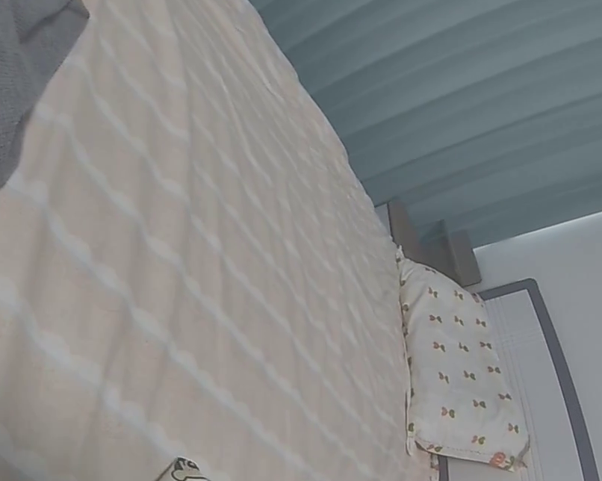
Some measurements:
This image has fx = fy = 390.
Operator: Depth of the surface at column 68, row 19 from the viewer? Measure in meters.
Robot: 0.353 m.
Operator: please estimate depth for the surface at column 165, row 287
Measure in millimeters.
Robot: 346 mm.
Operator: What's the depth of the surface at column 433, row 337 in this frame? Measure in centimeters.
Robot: 106.3 cm.
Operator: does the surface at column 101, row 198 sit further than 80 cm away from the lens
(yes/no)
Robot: No.
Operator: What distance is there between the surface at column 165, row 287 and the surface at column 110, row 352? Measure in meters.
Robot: 0.094 m.
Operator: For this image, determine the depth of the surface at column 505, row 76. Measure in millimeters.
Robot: 1313 mm.
